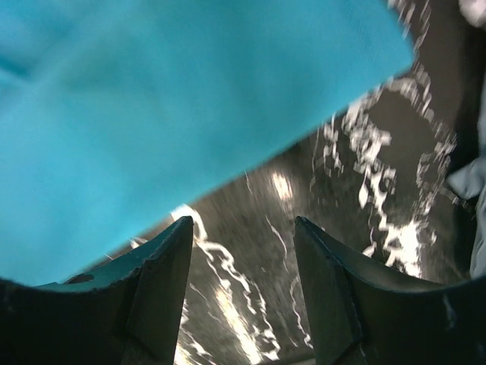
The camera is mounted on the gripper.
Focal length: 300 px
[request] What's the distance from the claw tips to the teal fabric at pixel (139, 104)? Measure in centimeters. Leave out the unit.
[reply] 9.7
